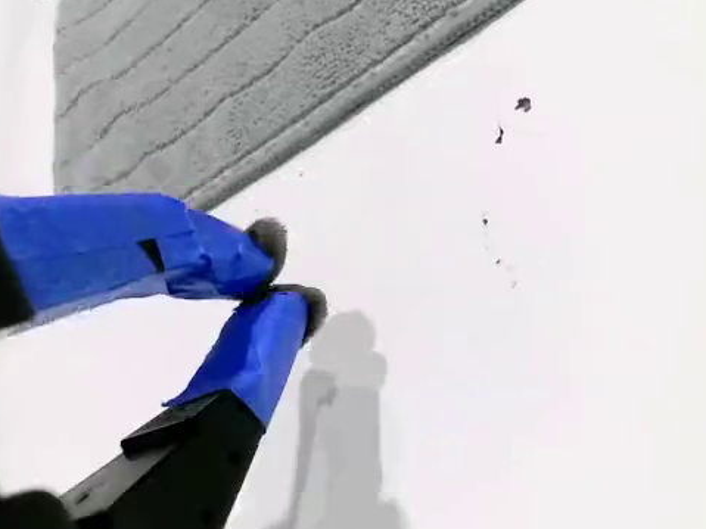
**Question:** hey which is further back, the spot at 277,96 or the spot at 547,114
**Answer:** the spot at 277,96

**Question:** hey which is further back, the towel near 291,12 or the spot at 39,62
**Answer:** the spot at 39,62

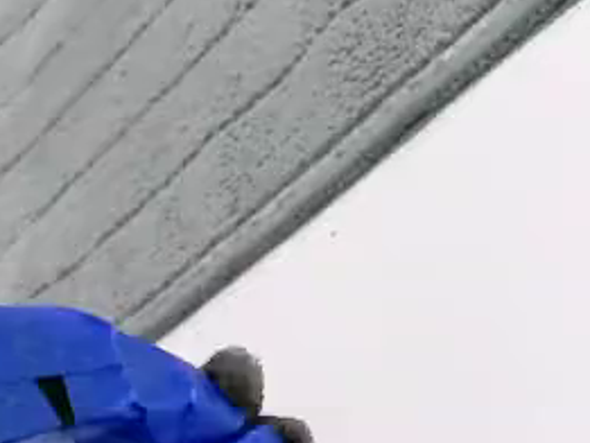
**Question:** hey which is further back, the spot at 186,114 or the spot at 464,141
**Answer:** the spot at 186,114

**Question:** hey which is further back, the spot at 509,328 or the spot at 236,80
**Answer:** the spot at 236,80

